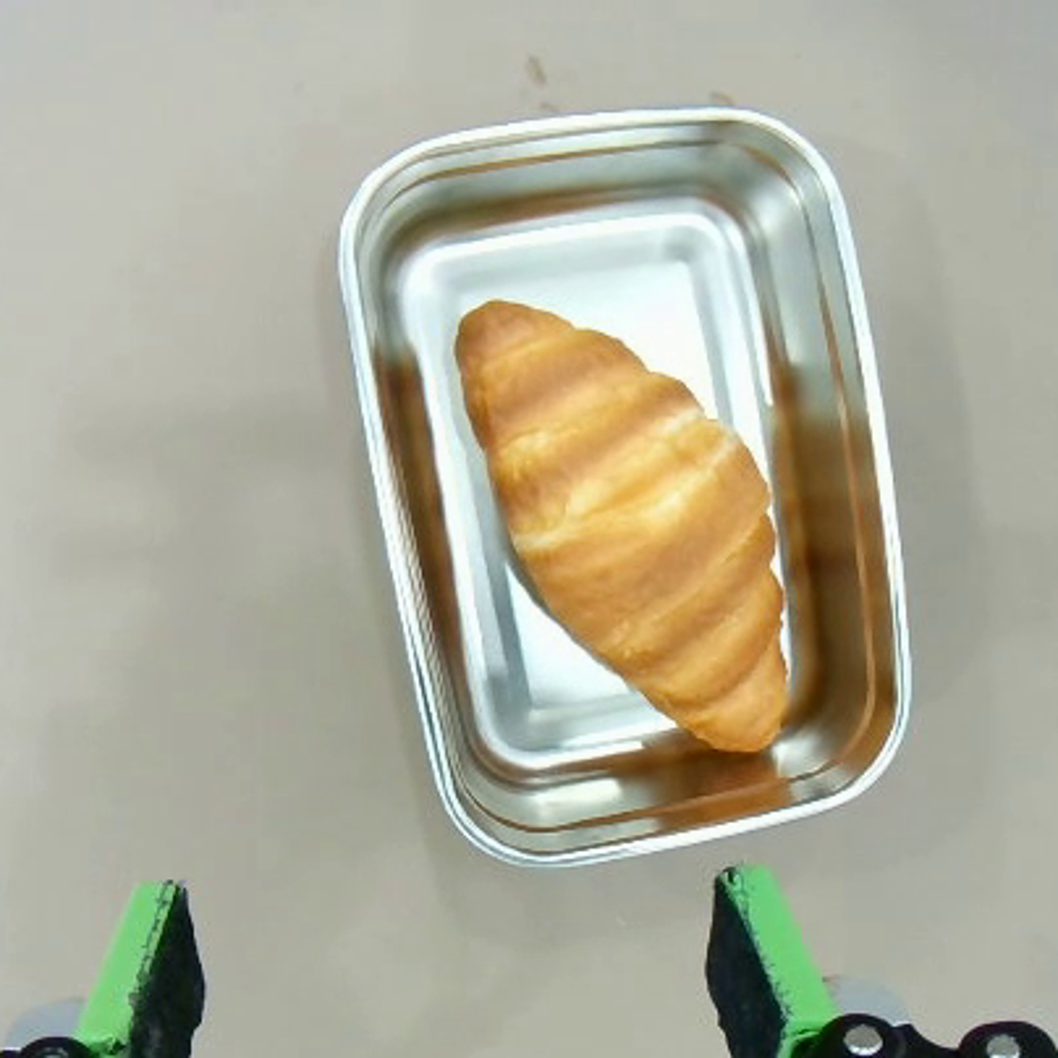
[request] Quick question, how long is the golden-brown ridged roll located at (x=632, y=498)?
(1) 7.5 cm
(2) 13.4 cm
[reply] 2
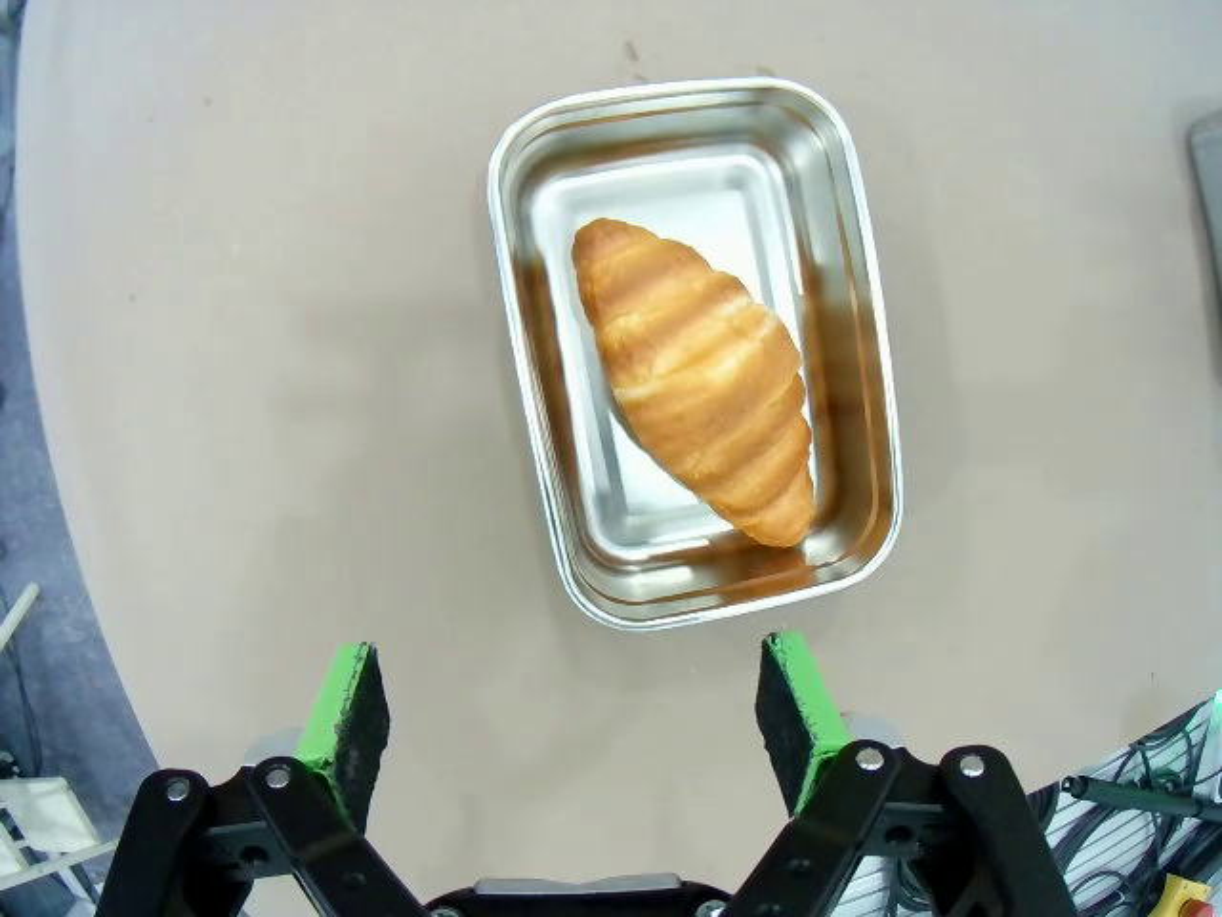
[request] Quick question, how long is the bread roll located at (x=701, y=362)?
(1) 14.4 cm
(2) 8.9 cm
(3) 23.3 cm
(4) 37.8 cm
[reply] 1
